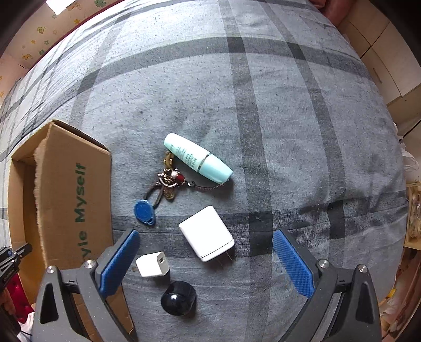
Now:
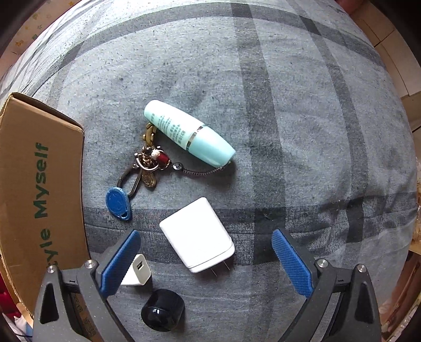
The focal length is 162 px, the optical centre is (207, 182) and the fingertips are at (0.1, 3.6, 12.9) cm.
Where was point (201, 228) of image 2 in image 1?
[209, 227]
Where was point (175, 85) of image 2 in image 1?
[186, 120]
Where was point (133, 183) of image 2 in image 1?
[156, 196]
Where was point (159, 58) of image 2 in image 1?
[171, 95]
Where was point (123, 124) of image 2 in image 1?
[146, 150]
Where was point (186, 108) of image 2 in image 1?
[195, 139]
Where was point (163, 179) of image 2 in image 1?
[180, 193]
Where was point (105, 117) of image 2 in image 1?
[131, 144]
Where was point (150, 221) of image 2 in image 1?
[170, 225]
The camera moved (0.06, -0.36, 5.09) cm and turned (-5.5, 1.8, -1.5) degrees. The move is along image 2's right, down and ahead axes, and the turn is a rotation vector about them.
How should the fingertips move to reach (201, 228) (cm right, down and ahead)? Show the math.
In image 1: (209, 227)
Lens distortion: small
Without the rotation = (209, 227) rotated by (5.5, -1.8, 1.5) degrees = (203, 211)
Parallax in y = 211 - 228 = -17 px
Pixels from centre = 211 - 182 = 29 px
Depth = (focal length * move down - pixels from centre * move ahead) / parallax = (162 * (-0.36) - 29 * 5.09) / (-17) = (-58.32 - 147.61) / (-17) = -205.93 / (-17) = 12.1 cm
Right of the camera ~ -0.4 cm
Down from the camera ~ 3.6 cm
Offset = (right, down, depth) - fingertips = (-0.4, 3.6, 12.1) - (0.1, 3.6, 12.9) = (-0.5, 0.0, -0.8) cm
Between the fingers? yes
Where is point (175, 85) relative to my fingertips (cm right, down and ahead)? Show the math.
In image 1: (186, 120)
Lens distortion: too large to triangulate
Depth ~ 13.5 cm
Right of the camera ~ -3.2 cm
Down from the camera ~ -9.4 cm
Offset = (right, down, depth) - fingertips = (-3.2, -9.4, 13.5) - (0.1, 3.6, 12.9) = (-3.3, -13.0, 0.6) cm
Between the fingers? no
